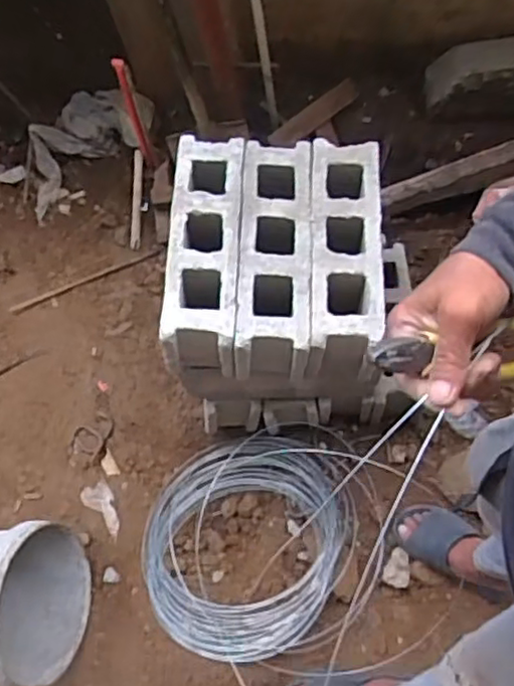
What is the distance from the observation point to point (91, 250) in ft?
6.41

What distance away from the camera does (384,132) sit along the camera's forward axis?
1.98m

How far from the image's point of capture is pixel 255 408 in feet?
4.87

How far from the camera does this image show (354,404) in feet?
5.17

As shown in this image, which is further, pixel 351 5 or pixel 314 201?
pixel 351 5

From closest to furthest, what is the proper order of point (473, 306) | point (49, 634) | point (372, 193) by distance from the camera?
1. point (473, 306)
2. point (372, 193)
3. point (49, 634)

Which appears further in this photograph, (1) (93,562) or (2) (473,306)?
(1) (93,562)

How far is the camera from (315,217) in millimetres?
1168

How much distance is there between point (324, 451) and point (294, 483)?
0.11 metres

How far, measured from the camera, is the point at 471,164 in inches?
65.58

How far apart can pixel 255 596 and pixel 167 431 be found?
464mm

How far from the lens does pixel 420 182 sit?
1.65 metres

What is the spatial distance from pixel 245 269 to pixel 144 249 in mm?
882

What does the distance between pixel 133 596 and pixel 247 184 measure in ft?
2.96

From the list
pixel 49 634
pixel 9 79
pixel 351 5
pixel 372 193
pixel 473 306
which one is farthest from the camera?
pixel 9 79

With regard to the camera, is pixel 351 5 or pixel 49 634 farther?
pixel 351 5

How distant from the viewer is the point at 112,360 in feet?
5.87

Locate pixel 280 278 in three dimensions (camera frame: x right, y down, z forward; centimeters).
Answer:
(3.9, -11.0, 111.5)

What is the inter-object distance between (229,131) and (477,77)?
709mm

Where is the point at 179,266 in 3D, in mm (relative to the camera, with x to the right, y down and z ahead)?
(-131, -132, 1131)

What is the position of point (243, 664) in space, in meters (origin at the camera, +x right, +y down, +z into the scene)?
(-0.023, 0.609, 1.295)

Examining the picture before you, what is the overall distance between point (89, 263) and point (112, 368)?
0.36 m

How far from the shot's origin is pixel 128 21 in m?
1.74
